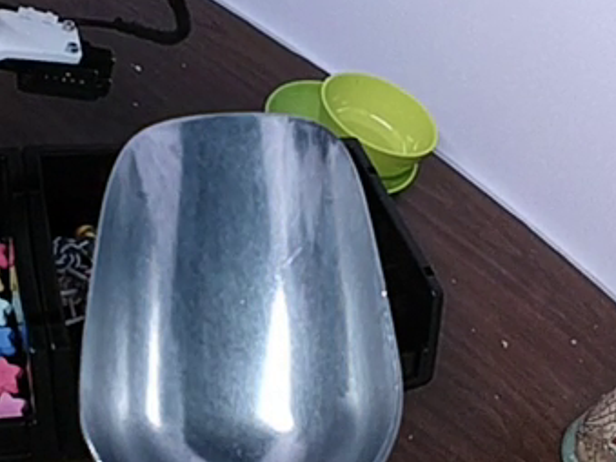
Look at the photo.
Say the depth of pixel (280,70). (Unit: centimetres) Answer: 63.3 cm.
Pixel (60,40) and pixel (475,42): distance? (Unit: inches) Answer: 16.1 in.
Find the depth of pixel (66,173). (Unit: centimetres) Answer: 36.9 cm.
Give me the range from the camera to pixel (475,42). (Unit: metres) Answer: 0.572 m.
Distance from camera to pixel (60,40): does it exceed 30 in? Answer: No.
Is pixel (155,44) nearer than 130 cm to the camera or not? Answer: Yes.
